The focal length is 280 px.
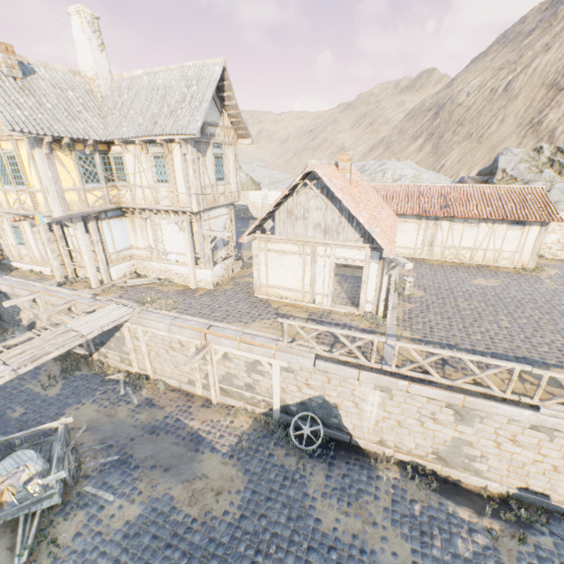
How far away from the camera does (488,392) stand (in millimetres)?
7766

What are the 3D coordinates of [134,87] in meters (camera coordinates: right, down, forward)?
(-6.90, -9.09, 13.19)

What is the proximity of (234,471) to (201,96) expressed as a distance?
1413cm

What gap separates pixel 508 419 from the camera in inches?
304

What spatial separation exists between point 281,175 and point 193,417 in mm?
31794

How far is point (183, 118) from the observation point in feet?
37.7

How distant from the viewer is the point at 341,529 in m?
7.78

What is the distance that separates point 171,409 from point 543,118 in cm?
5717

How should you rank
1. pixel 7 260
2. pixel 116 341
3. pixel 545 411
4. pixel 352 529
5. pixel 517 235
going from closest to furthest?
pixel 545 411 < pixel 352 529 < pixel 116 341 < pixel 517 235 < pixel 7 260

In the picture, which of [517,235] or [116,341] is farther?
[517,235]

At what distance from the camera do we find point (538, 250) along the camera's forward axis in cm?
1645

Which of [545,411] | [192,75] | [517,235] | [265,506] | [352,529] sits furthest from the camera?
[517,235]

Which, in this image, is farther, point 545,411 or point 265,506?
point 265,506

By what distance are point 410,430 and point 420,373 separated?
6.50 ft

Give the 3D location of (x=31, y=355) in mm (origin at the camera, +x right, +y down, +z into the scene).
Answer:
(-8203, 2408, 9227)

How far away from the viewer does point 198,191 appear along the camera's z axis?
41.7 ft

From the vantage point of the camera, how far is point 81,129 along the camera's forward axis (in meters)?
11.8

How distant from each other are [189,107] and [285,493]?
1455cm

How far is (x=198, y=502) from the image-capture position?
8.40 metres

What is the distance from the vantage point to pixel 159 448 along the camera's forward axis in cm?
998

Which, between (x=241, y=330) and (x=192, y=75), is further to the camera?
(x=192, y=75)

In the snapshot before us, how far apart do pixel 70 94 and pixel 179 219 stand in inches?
283

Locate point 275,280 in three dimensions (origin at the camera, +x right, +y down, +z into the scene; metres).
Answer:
(-0.31, -0.06, 13.05)
